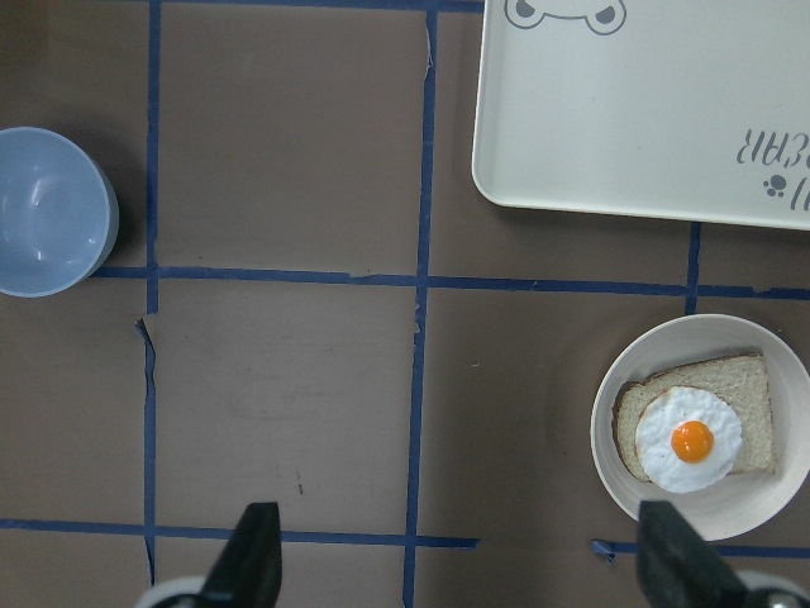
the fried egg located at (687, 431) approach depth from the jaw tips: 331 mm
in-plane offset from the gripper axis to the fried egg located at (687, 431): right 222 mm and down 86 mm
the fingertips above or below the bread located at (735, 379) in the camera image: below
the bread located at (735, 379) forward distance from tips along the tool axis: 346 mm
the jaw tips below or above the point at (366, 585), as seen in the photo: above
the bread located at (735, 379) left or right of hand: right
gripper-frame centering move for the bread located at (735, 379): right 268 mm and down 45 mm
